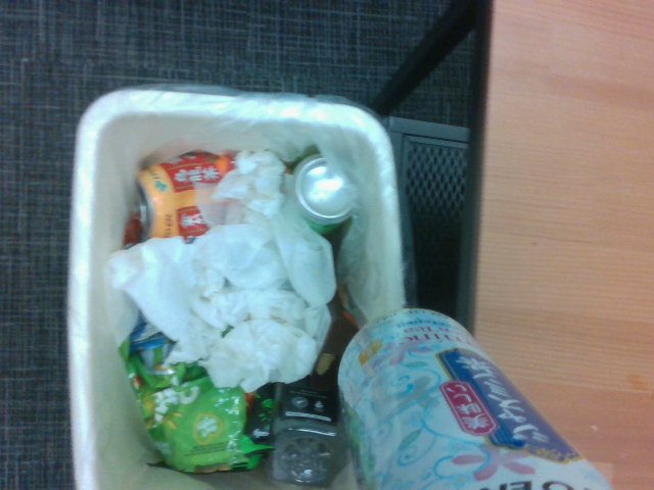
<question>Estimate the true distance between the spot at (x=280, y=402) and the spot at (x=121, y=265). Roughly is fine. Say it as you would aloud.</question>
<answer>Sixteen centimetres.</answer>
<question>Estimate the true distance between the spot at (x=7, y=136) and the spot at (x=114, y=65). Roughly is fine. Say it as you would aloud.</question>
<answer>Sixteen centimetres.</answer>
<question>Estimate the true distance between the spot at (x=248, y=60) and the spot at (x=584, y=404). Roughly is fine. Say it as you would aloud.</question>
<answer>Sixty-one centimetres.</answer>
